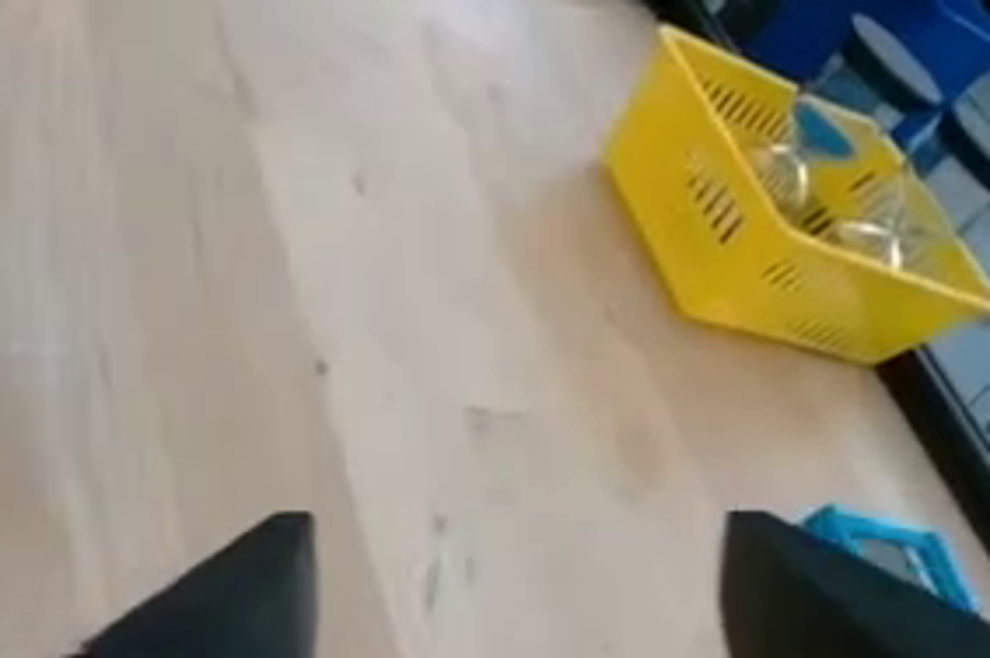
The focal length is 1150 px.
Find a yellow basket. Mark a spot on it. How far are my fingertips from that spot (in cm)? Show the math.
Where the fingertips would meet: at (521, 554), depth ≈ 10.9 cm
Yellow basket: at (764, 281), depth ≈ 40.1 cm
Ahead = object depth − fingertip depth = 40.1 − 10.9 = 29.2 cm
Right of the fingertips ≈ 11.4 cm
Down from the fingertips ≈ -4.6 cm
Total distance = √(ahead² + right² + down²) = √(29.2² + 11.4² + (-4.6)²) = 31.7 cm
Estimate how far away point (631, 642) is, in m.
0.297
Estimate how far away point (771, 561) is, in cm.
9.4
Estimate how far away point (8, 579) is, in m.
0.209
